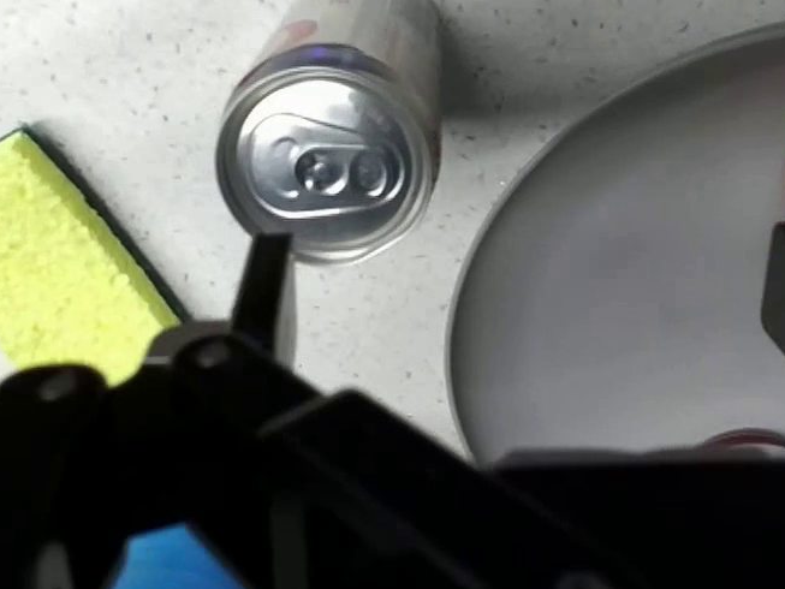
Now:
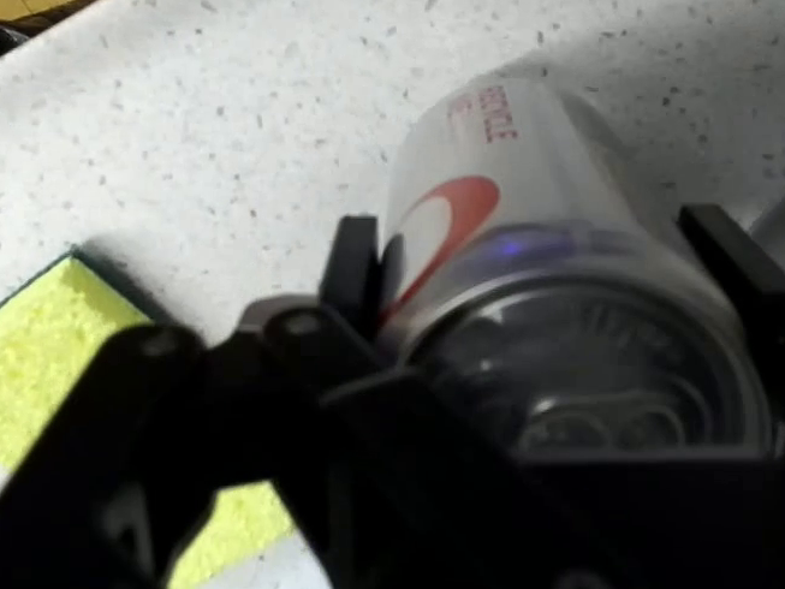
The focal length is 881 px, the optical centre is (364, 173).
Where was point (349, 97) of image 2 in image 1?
[246, 40]
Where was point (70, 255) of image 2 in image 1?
[20, 130]
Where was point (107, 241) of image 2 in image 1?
[51, 124]
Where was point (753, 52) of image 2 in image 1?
[537, 48]
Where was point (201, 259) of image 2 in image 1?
[122, 147]
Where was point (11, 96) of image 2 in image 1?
out of view
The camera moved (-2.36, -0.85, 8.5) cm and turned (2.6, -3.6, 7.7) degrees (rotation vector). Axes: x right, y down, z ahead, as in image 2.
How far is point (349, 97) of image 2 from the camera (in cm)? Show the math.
In image 1: (246, 40)
Lens distortion: small
Without the rotation = (246, 40) rotated by (-2.6, 3.6, -7.7) degrees = (288, 94)
Shift in x = 288 - 349 = -61 px
Pixels from centre = 288 - 364 = -76 px
Depth = (focal length × move right - pixels from centre × move ahead) / shift = (881 × (-2.36) - (-76) × 8.5) / (-61) = (-2079.16 - (-646)) / (-61) = -1433.16 / (-61) = 23.5 cm
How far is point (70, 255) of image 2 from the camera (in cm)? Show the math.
In image 1: (20, 130)
Lens distortion: small
Without the rotation = (20, 130) rotated by (-2.6, 3.6, -7.7) degrees = (82, 212)
Shift in y = 212 - 255 = -43 px
Pixels from centre = 212 - 173 = 39 px
Depth = (focal length × move down - pixels from centre × move ahead) / shift = (881 × (-0.85) - 39 × 8.5) / (-43) = (-748.85 - 331.5) / (-43) = -1080.35 / (-43) = 25.1 cm
